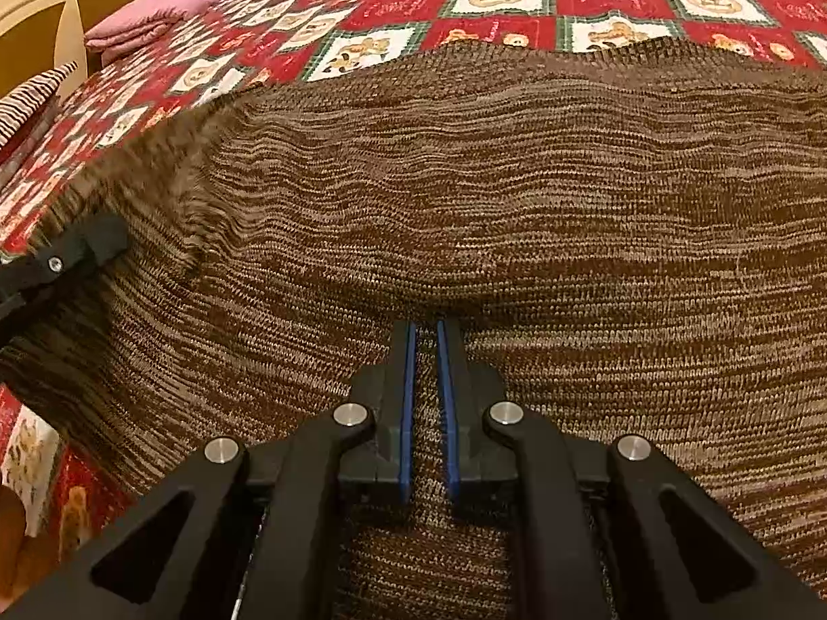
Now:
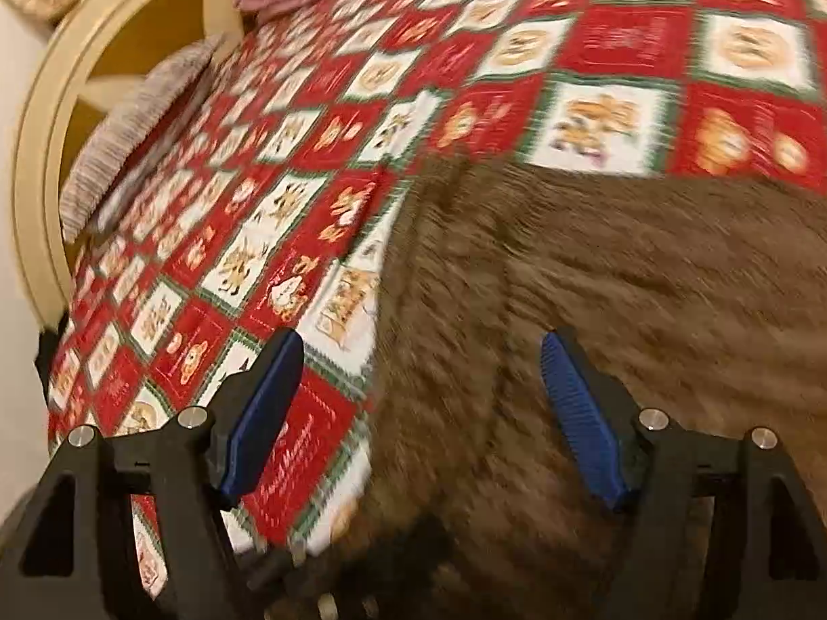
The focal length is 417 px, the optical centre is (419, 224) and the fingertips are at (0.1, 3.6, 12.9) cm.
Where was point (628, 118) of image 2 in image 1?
[381, 46]
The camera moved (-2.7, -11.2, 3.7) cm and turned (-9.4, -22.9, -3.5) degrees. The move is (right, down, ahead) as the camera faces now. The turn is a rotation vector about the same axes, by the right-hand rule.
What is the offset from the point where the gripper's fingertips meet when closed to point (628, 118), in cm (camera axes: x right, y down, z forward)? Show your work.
Same point in image 1: (381, 46)
Lens distortion: noticeable, but triangulation still works here
Without the rotation = (381, 46) rotated by (9.4, 22.9, 3.5) degrees = (572, -52)
Disparity in y = -52 - 118 = -170 px
Pixels from centre = -52 - 224 = -276 px
Depth = (focal length * move down - pixels from centre * move ahead) / disparity = (417 * (-11.2) - (-276) * 3.7) / (-170) = (-4670.4 - (-1021.2)) / (-170) = -3649.2 / (-170) = 21.5 cm
Right of the camera ≈ 12.2 cm
Down from the camera ≈ -6.1 cm
From the fingertips = (right, down, depth) - fingertips = (12.2, -6.1, 21.5) - (0.1, 3.6, 12.9) = (12.1, -9.7, 8.6) cm
Between the fingers? no
